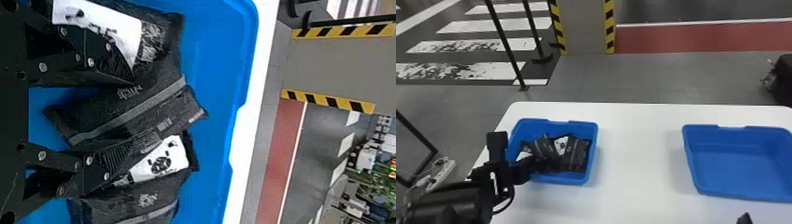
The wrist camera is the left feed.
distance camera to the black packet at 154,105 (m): 0.19
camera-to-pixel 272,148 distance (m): 2.51
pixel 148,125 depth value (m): 0.19
